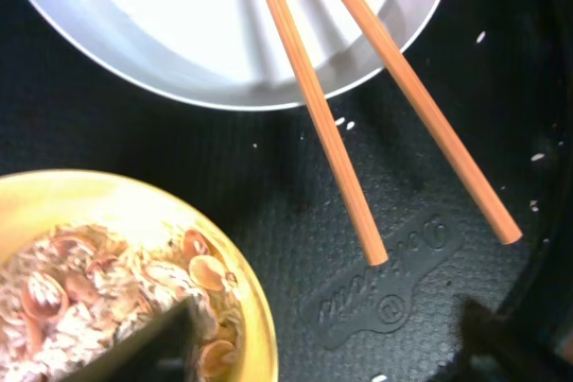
forward gap from fingertips along the gripper's pointing direction to the round black tray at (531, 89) ... 0.116 m
the round black tray L/R of the fingertips ... right
wrist-cam vertical offset from the tool axis to the round black tray ... up: 0.041 m
